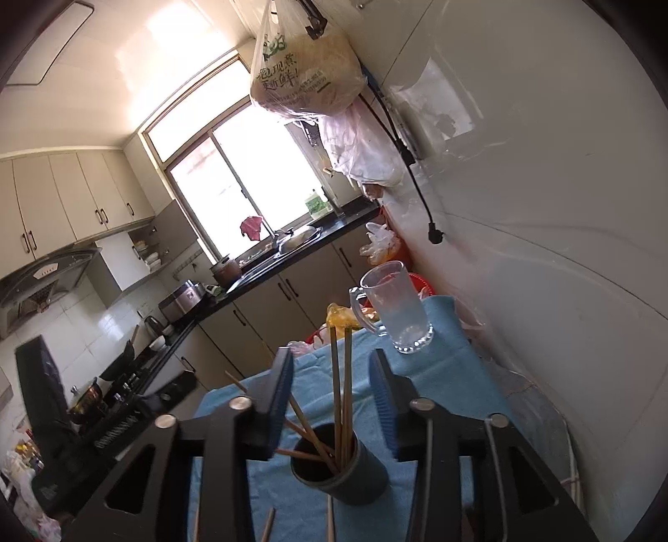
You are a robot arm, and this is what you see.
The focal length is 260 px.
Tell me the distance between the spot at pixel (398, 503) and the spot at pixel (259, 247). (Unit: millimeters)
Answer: 2056 mm.
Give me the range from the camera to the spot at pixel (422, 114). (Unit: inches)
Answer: 12.5 in.
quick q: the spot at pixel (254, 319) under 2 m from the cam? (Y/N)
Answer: Y.
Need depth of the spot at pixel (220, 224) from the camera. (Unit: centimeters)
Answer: 199.8 cm.
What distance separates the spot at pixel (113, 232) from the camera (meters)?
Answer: 1.353 m.
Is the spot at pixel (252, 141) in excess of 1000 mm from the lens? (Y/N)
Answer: Y.
